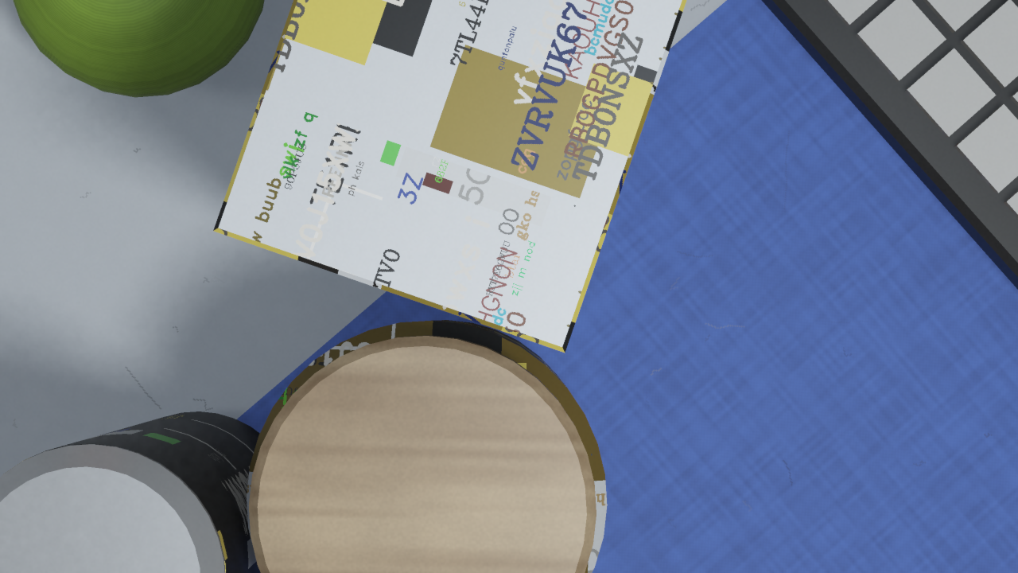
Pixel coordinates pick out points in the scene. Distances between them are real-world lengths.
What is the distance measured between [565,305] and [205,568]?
91 millimetres

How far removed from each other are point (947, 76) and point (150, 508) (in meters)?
0.236

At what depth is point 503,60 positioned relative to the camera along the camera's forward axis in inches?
12.83

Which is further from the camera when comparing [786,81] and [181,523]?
[786,81]

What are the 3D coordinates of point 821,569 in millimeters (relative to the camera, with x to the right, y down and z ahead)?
(82, 74, 491)

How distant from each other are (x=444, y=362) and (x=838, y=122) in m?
0.168

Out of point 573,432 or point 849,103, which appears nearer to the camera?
point 573,432

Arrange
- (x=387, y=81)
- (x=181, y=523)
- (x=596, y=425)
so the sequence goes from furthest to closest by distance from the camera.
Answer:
1. (x=596, y=425)
2. (x=181, y=523)
3. (x=387, y=81)

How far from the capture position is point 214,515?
1.204 ft

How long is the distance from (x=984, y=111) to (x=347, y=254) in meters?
0.218

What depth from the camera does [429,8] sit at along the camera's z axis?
326 millimetres

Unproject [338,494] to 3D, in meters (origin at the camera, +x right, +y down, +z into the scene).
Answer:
(-0.034, 0.041, 0.371)

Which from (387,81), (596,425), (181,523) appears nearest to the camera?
(387,81)

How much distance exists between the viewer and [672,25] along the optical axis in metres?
0.326

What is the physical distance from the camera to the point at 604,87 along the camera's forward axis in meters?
0.326

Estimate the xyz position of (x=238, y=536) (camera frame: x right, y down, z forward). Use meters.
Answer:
(-0.055, 0.051, 0.384)

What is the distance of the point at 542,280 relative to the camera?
0.325 meters

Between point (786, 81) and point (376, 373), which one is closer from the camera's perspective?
point (376, 373)

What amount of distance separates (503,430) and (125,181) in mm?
168

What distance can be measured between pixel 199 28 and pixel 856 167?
0.572 ft

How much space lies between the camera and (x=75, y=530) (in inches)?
14.10

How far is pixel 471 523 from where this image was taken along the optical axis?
1.216ft

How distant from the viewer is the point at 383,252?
0.325 m
